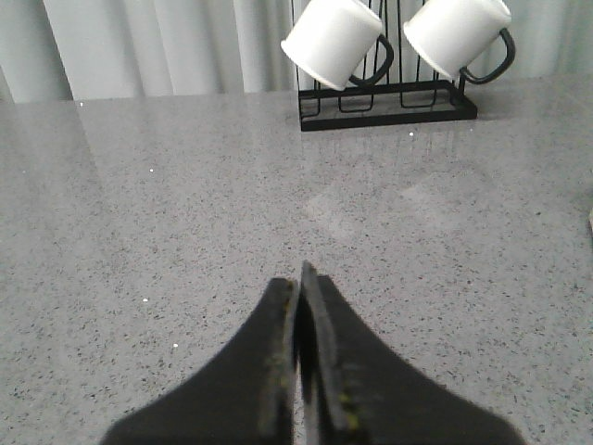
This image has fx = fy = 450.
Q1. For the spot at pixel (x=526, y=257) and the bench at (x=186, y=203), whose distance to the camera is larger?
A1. The bench at (x=186, y=203).

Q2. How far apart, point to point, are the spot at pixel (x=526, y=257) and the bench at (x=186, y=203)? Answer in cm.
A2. 30.2 cm.

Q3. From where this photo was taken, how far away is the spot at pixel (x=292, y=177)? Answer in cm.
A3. 48.1 cm.

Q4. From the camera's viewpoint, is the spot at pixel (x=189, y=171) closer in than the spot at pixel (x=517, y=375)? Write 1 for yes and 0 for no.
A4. 0

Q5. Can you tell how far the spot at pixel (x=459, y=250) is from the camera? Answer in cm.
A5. 35.5 cm.

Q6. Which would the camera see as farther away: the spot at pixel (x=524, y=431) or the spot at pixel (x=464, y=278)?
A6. The spot at pixel (x=464, y=278).

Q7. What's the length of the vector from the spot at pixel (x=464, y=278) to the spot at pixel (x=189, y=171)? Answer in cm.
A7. 31.4 cm.

